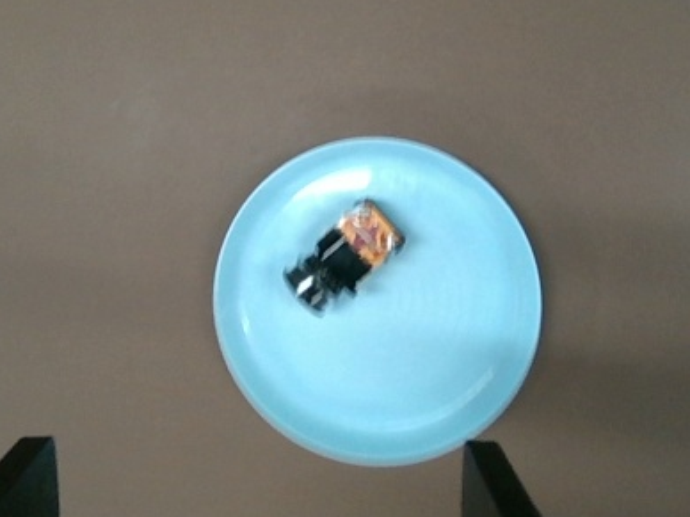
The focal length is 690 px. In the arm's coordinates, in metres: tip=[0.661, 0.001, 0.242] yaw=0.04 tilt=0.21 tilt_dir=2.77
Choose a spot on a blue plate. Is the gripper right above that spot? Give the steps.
Blue plate: pixel (440, 397)
Spot straight below the gripper: (366, 320)
Gap right in the picture ≈ 0.041 m
Gap up in the picture ≈ -0.045 m
Picture right, in the arm's axes = (cos(yaw), sin(yaw)) = (cos(0.04), sin(0.04)) = (0.999, 0.040)
Picture up, in the arm's axes = (-sin(yaw), cos(yaw)) = (-0.040, 0.999)
Move = gap right × picture right + gap up × picture up = 0.041 × (0.999, 0.040) + (-0.045) × (-0.040, 0.999) = (0.043, -0.043) m
New position = tip + move = (0.661, 0.001) + (0.043, -0.043) = (0.704, -0.042) m
Length of the move = √(0.043² + (-0.043)²) = 0.061 m
Lined up (within 0.02 m)? 0.061 ≥ 0.02, so no
